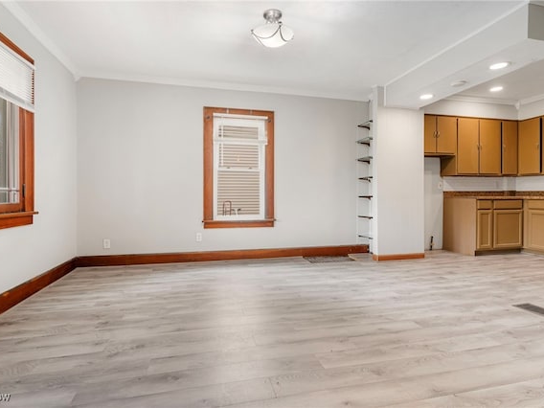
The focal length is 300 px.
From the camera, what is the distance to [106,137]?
4019mm

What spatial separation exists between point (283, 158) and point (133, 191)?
7.39 ft

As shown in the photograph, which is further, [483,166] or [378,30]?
[483,166]

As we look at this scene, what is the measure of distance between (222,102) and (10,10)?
2.46 m

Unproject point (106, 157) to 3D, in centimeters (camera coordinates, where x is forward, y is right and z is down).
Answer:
(402, -227, -64)

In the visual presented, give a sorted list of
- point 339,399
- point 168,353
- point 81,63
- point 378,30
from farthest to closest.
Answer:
point 81,63
point 378,30
point 168,353
point 339,399

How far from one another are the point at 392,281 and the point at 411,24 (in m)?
2.69

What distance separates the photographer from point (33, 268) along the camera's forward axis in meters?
2.86

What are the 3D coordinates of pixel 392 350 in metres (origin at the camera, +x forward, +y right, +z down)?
(1.91, 0.76, 0.92)

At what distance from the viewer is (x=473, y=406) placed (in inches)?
55.3

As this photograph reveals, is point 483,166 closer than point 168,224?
No

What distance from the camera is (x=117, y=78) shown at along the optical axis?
4.03 m

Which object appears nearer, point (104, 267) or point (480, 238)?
point (104, 267)

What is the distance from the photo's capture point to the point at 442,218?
221 inches

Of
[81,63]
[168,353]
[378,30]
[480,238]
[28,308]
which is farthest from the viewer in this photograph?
[480,238]

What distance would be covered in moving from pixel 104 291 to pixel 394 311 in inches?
109

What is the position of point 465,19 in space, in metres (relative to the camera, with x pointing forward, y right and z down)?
(2.83, 1.81, -1.72)

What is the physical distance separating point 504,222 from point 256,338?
5.20 metres

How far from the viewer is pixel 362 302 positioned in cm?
278

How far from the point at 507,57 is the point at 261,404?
373 cm

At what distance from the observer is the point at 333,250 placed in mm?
4864

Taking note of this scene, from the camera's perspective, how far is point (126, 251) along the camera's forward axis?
161 inches

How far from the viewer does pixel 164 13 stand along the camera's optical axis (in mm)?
2680
